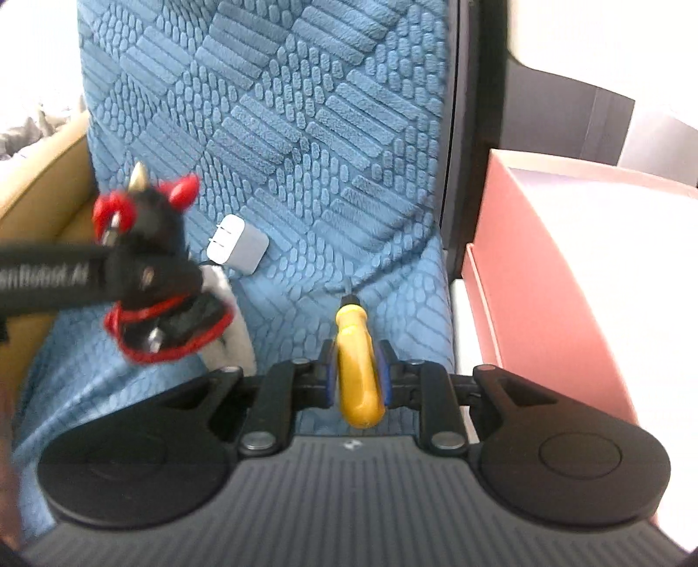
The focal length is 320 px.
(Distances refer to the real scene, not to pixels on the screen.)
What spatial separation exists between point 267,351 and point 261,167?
0.159m

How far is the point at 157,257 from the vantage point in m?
0.144

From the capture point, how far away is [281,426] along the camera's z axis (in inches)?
2.38

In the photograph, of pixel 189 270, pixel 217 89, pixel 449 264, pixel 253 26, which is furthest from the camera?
pixel 449 264

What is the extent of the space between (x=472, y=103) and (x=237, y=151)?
20.1 cm

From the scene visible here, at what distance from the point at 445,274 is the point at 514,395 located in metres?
0.221

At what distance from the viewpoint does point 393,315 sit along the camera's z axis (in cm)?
26.1

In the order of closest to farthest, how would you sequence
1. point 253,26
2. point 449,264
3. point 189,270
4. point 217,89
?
1. point 189,270
2. point 253,26
3. point 217,89
4. point 449,264

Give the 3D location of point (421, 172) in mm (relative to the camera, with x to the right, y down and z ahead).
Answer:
(56, -79, 257)

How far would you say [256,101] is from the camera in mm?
237

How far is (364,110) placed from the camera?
0.756 feet

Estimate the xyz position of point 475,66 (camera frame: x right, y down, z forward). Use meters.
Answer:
(0.089, -0.146, 0.191)

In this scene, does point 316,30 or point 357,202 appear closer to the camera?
point 316,30

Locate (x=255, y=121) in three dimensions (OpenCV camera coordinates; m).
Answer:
(-0.083, -0.125, 0.247)

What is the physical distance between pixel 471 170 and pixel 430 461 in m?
0.233

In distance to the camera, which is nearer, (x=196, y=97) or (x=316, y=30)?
(x=316, y=30)

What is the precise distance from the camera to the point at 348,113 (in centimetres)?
23.4

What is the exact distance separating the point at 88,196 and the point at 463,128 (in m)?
0.382

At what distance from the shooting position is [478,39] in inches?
6.97

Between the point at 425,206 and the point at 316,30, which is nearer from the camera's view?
the point at 316,30

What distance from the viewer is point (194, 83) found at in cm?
22.6

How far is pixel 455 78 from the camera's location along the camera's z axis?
0.677 ft

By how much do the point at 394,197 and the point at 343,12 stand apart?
0.161 meters
